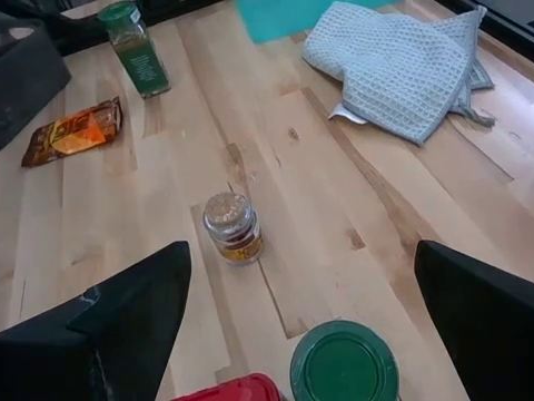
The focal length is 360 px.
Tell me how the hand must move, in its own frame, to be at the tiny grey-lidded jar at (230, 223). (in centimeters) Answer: 4.6 cm left, then 5.5 cm down, then 14.8 cm forward
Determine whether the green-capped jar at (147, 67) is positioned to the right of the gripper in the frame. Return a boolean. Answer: false
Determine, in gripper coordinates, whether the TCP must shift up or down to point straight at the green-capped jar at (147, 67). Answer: up
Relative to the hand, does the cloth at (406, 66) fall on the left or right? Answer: right
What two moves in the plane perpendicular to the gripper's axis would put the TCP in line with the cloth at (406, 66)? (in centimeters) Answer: 12.7 cm right, then 5.3 cm up
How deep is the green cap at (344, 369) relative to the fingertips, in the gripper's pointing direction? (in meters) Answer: 0.018 m
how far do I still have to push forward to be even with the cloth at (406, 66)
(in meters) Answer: 0.318 m
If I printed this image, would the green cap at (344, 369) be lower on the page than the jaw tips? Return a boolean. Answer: true
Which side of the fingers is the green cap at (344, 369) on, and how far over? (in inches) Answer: 0.6 in right
